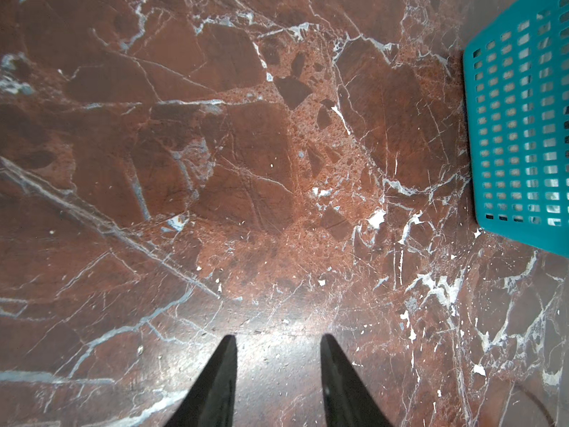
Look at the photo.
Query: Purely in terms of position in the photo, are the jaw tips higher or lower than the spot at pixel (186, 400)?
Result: higher
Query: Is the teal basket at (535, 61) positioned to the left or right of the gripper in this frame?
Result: right
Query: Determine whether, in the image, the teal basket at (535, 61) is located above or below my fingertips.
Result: above
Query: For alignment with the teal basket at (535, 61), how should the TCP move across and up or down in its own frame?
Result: right: 224 mm / up: 104 mm
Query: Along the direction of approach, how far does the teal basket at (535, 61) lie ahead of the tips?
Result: 175 mm
